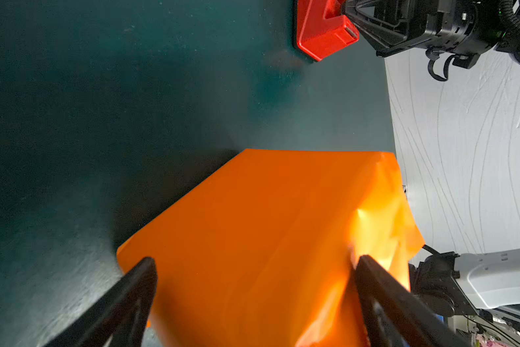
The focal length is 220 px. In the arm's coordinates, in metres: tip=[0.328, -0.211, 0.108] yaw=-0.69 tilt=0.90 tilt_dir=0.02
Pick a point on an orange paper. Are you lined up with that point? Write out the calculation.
Orange paper: pixel (250, 229)
Spot straight below the gripper: (255, 273)
Gap right in the image: about 0.012 m (as if seen from straight overhead; perspective puts the point's pixel left of the landing spot)
Gap up in the image: about 0.012 m
Image right, in the arm's axes = (cos(yaw), sin(yaw)) = (cos(-0.69), sin(-0.69)) = (0.771, -0.637)
Image up, in the arm's axes = (-sin(yaw), cos(yaw)) = (0.637, 0.771)
Move = gap right * image right + gap up * image up = 0.012 * (0.771, -0.637) + 0.012 * (0.637, 0.771) = (0.017, 0.002) m
Goal = tip + move = (0.328, -0.211) + (0.017, 0.002) = (0.345, -0.209) m
Length of the move = sqrt(0.017^2 + 0.002^2) = 0.017 m
Lined up (within 0.02 m)? 0.017 < 0.02, so yes
